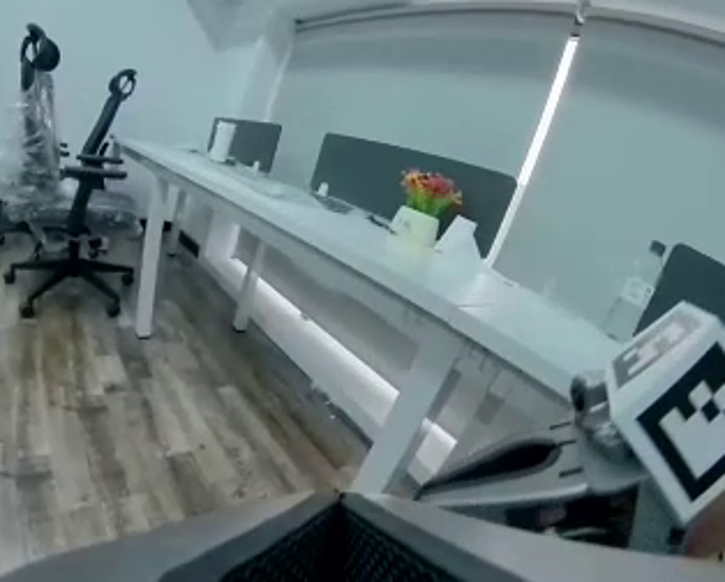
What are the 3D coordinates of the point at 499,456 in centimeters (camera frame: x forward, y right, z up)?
(21.0, 9.3, -10.8)

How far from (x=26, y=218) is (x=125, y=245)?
1.241 m

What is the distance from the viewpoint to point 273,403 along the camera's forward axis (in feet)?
4.146

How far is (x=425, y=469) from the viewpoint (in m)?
1.124

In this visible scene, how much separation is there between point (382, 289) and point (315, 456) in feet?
2.758

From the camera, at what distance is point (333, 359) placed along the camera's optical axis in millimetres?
1609

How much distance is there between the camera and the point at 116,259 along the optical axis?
1.960 m

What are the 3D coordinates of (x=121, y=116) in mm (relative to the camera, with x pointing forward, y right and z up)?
(2142, -1756, 1342)

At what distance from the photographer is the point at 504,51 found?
1193 millimetres

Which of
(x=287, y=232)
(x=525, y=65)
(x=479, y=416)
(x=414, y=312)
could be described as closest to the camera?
(x=414, y=312)

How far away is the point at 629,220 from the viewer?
0.934 meters

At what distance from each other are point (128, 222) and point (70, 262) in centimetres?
43.4

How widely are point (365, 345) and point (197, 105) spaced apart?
2389 millimetres

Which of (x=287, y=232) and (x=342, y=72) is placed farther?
(x=342, y=72)

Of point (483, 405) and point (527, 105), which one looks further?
point (527, 105)

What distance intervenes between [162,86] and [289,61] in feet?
3.417

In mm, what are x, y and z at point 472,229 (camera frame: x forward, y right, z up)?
(873, 278, 157)

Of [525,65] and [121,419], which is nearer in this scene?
[121,419]

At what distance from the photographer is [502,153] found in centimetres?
121.1

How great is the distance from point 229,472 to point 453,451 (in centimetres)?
65.6

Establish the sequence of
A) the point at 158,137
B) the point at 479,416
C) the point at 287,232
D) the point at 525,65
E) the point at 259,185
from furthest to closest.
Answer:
1. the point at 158,137
2. the point at 525,65
3. the point at 479,416
4. the point at 259,185
5. the point at 287,232

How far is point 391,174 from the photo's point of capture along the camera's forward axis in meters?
1.136

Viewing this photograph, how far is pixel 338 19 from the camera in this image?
178.4cm
